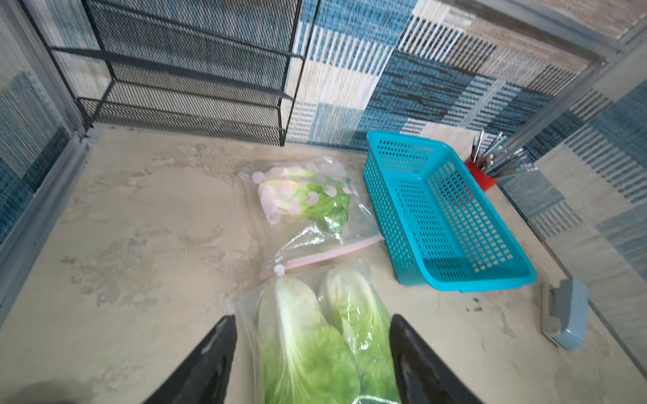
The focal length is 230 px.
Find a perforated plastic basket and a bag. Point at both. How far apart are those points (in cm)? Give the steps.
Perforated plastic basket: at (452, 246), depth ~ 54.0 cm
Bag: at (315, 223), depth ~ 40.7 cm
Gap across the image ~ 33.7 cm
Depth gap = 54.0 - 40.7 = 13.3 cm
Distance = sqrt(gap across the image**2 + depth gap**2) = sqrt(33.7**2 + 13.3**2) = 36.2 cm
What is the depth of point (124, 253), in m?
0.338
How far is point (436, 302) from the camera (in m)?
0.441
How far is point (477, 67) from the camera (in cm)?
54.4
